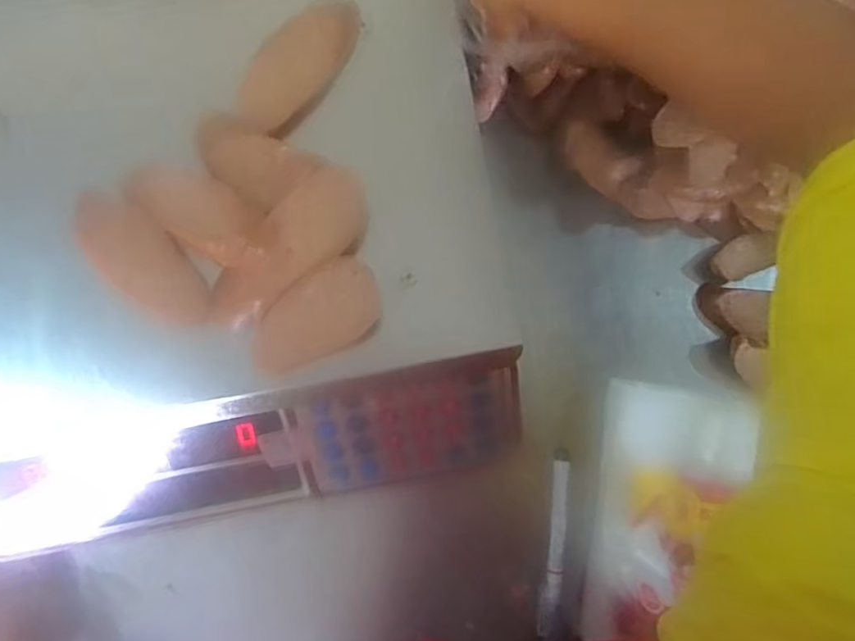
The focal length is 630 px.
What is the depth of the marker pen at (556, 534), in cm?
45.0
